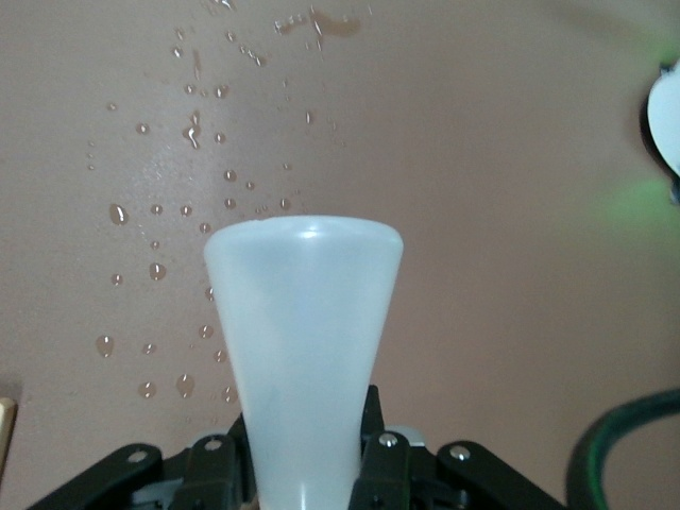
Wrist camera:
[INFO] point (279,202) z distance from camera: 34.5cm
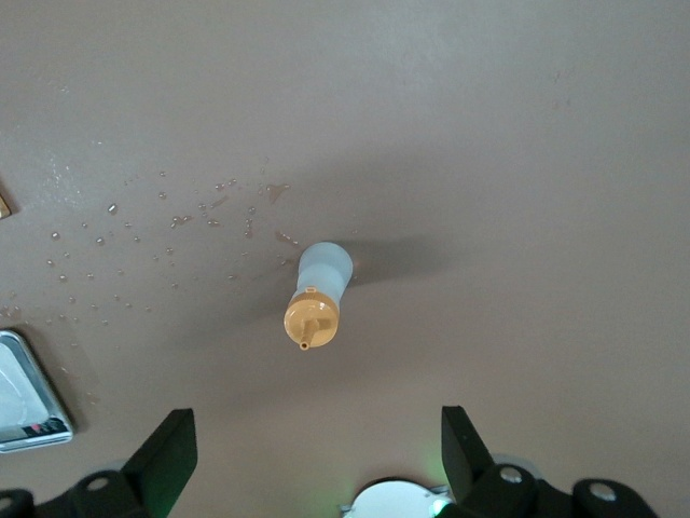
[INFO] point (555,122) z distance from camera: 48.0cm
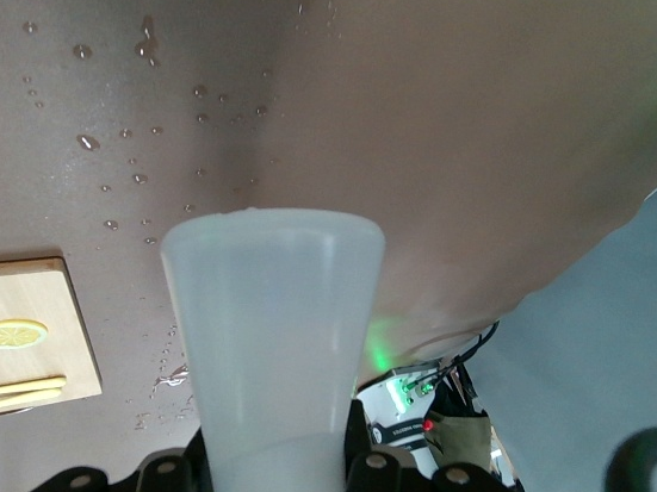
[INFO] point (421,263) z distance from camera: 67.0cm
